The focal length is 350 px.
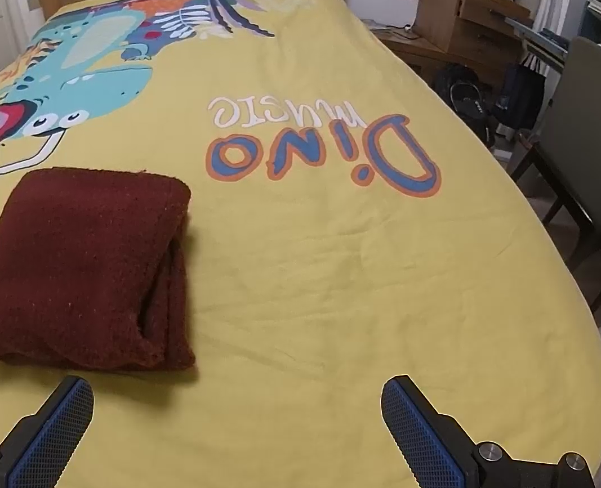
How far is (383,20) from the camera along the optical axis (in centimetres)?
161.9

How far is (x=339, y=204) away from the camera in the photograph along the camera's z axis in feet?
1.425

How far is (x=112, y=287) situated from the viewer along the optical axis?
25.6 cm

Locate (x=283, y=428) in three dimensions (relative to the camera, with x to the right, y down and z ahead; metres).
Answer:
(-0.010, 0.155, 0.265)

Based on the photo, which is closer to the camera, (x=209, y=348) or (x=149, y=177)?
(x=209, y=348)

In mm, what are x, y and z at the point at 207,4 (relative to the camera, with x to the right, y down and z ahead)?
(-309, -942, 1088)

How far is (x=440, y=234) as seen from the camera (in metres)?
0.429

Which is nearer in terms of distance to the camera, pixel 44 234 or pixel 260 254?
pixel 44 234

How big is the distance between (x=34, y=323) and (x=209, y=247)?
20.4 cm

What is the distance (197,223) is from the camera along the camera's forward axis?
0.397 meters

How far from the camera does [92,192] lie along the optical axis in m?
0.316

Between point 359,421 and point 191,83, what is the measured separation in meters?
0.684

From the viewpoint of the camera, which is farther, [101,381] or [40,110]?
[40,110]

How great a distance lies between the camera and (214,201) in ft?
1.375

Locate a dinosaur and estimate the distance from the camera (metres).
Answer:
[78,83], 0.675 metres

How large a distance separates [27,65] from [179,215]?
43.12 inches

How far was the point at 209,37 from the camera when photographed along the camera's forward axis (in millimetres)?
903

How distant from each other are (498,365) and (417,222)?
0.664ft
